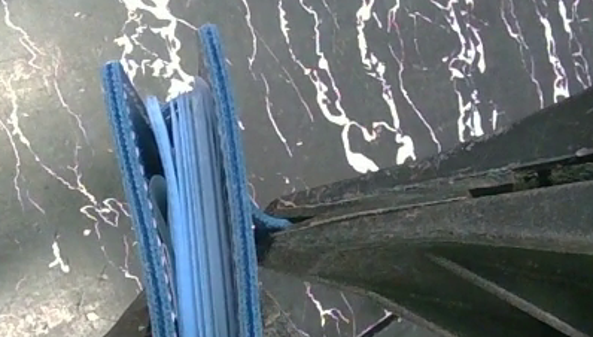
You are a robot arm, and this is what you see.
1. How far away from the viewer does the surface at (541, 139) sit, in meters?
0.132 m
2. What is the distance between the camera and the surface at (192, 249), in meters?
0.100 m
3. From this vantage point, how far off is the surface at (538, 261), in meters?
0.140 m
4. Is the surface at (353, 303) more in the foreground than the surface at (572, 275)?
no
5. does the surface at (350, 84) sit closer to the lens than the surface at (63, 316) does
no
6. what's the real distance the surface at (63, 316) to the surface at (350, 84)
(Unit: meters)
0.244 m
